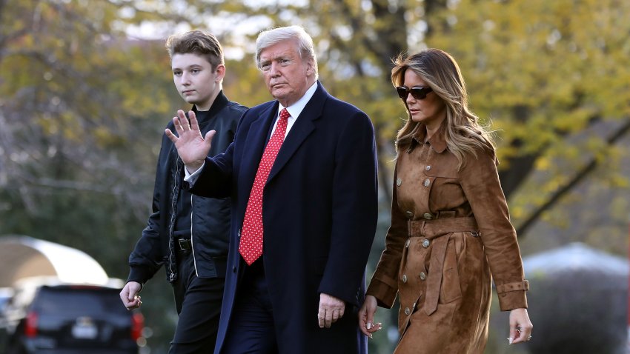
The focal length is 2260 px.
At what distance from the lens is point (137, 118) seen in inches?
1594

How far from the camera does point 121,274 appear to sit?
6159 cm

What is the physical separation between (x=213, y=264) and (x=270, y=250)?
48.9 inches

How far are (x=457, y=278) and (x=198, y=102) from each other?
2.33 metres

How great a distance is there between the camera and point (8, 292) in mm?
56094

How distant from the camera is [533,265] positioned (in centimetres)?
4428

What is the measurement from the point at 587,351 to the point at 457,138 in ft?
106

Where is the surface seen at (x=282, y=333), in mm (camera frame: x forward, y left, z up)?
(9320, 133, -648)

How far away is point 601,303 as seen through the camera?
1639 inches

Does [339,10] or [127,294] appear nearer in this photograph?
[127,294]

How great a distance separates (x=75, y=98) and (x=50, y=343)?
13.8 feet

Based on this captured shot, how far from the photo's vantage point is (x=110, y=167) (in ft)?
107

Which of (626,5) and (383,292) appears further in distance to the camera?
(626,5)

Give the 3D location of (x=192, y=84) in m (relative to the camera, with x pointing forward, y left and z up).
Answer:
(10.98, 0.60, 0.45)

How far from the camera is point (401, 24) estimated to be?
3391 cm

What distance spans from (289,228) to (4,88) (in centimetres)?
2566

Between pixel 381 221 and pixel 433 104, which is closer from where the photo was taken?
pixel 433 104

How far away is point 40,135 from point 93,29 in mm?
2227

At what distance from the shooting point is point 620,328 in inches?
1639

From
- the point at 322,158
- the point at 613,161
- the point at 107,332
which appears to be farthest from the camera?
the point at 613,161

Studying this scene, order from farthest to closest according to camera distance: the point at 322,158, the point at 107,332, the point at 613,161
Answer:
the point at 613,161
the point at 107,332
the point at 322,158

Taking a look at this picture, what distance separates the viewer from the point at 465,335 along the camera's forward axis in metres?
9.26

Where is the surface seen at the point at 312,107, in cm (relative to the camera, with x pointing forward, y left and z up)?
(972, 1, 30)
